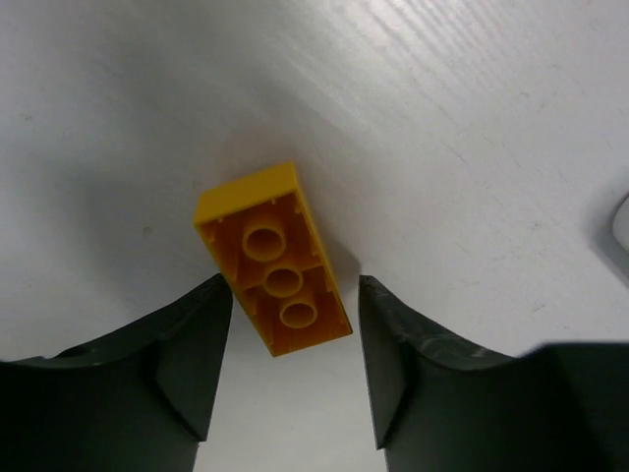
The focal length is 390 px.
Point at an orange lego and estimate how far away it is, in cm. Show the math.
Pixel: (254, 223)
Edge pixels: (228, 280), (321, 246)
Span in the image = √((321 − 228)² + (280 − 246)²) = 99 px
Physical span ≈ 3.1 cm
Depth = focal length × physical span ÷ span in the image = 390 × 3.1 ÷ 99 = 12.2 cm
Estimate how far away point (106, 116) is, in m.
0.112
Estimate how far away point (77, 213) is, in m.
0.127
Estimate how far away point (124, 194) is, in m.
0.125
